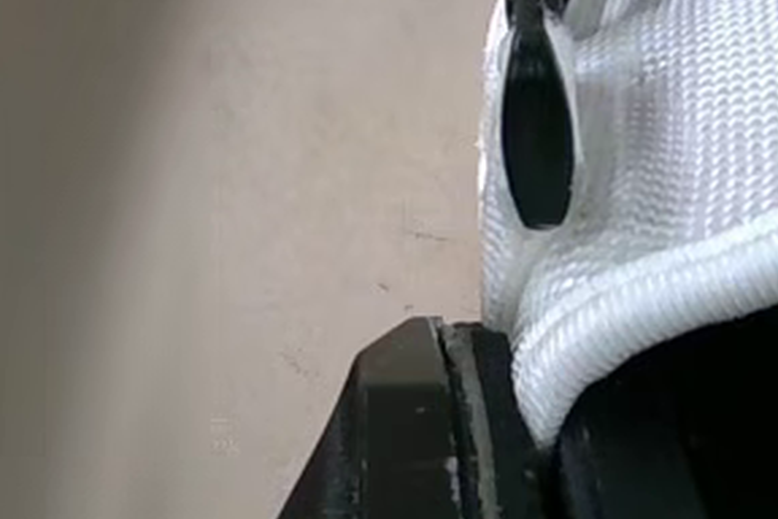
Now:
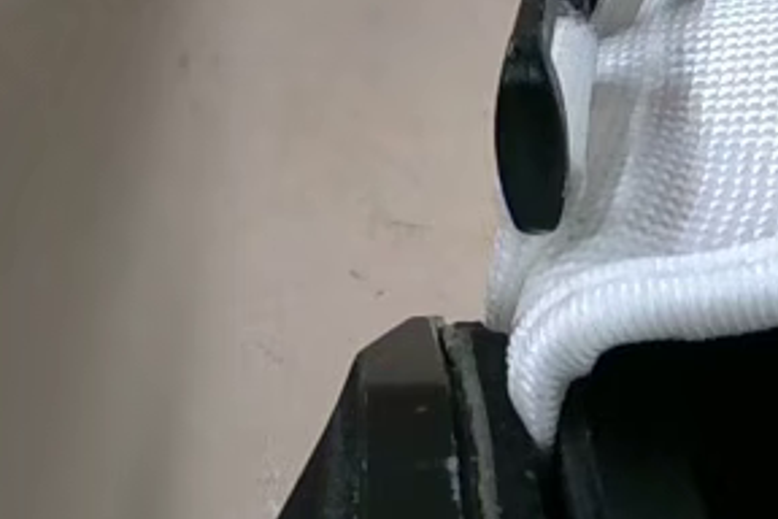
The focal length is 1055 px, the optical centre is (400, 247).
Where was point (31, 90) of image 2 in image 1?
[64, 81]
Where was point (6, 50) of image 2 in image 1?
[40, 39]
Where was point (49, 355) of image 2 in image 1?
[77, 356]
